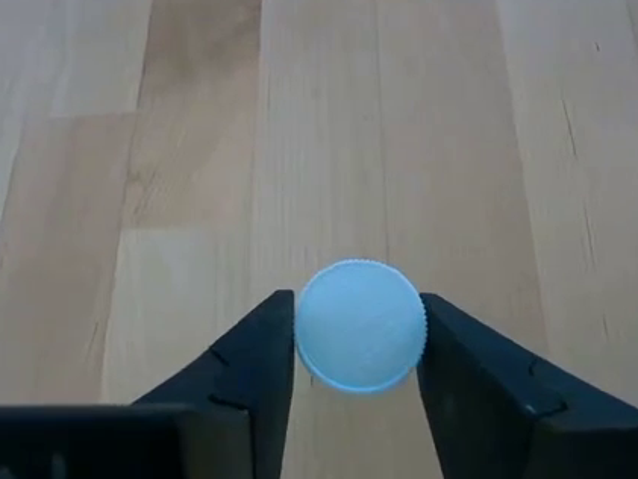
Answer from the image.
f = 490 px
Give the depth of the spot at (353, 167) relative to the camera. 17.4 centimeters.
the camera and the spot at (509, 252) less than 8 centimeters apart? No.
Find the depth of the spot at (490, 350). 7.6 centimeters.
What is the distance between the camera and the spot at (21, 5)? 21.5 centimeters.
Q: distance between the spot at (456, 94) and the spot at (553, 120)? 3.5 centimeters.
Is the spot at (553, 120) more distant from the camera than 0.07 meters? Yes.
